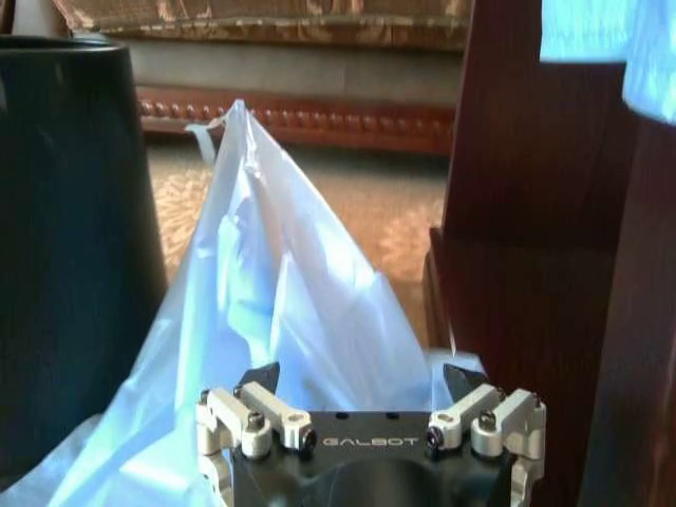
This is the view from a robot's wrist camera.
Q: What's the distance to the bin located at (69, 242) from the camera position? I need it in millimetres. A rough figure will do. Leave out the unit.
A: 265
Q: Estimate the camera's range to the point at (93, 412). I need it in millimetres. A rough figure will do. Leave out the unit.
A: 305
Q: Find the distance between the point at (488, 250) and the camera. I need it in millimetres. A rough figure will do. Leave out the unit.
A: 471
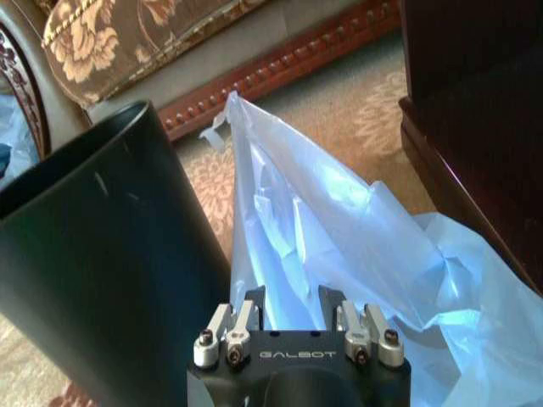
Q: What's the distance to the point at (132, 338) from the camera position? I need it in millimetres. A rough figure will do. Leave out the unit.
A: 277
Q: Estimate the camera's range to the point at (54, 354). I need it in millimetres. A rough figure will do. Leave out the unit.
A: 271
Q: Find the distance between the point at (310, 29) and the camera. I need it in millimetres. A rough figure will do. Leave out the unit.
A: 750
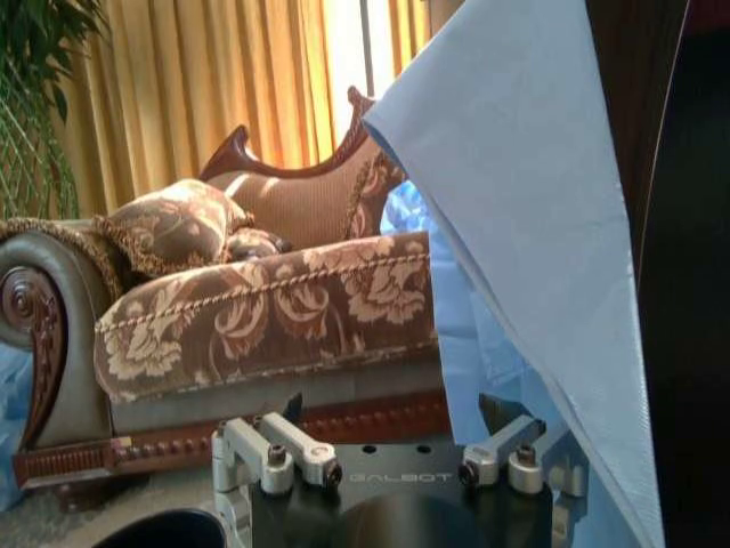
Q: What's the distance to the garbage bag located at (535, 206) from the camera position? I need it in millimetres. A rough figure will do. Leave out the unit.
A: 147
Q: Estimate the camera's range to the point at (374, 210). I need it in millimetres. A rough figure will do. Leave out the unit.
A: 1485
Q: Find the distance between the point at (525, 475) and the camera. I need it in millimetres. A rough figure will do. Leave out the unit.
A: 133
